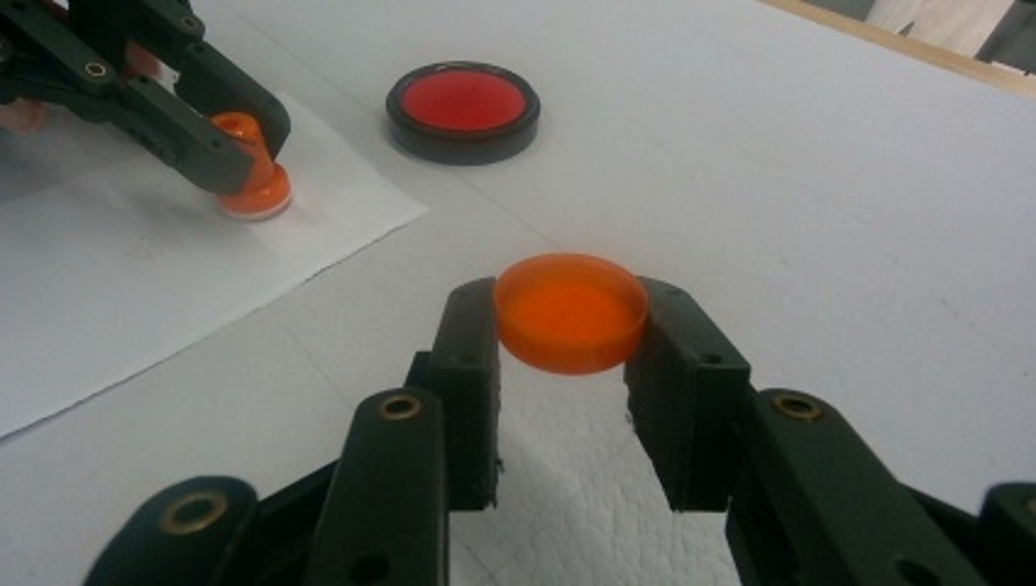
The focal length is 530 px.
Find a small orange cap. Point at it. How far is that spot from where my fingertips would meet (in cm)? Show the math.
Where the fingertips would meet: pixel (558, 333), depth ≈ 11.2 cm
Small orange cap: pixel (260, 201), depth ≈ 18.7 cm
Forward = object depth − fingertip depth = 18.7 − 11.2 = 7.5 cm
Right of the fingertips ≈ -10.0 cm
Down from the fingertips ≈ -4.1 cm
Total distance = √(forward² + right² + down²) = √(7.5² + (-10.0)² + (-4.1)²) = 13.2 cm
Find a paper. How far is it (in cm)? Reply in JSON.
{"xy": [135, 269], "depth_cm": 17.6}
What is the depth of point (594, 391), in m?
0.15
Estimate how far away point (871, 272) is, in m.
0.20
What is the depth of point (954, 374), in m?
0.17
